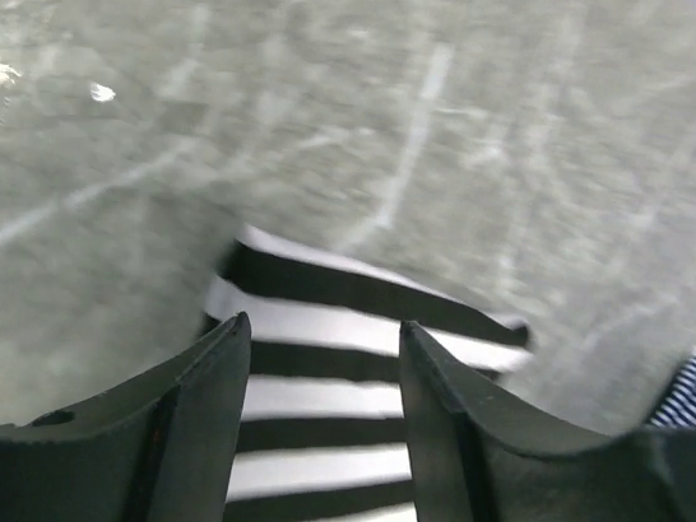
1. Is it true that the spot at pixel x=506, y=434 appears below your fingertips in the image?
yes
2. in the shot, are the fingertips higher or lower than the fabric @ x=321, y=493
higher
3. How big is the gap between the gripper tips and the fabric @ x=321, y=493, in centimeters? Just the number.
15.8
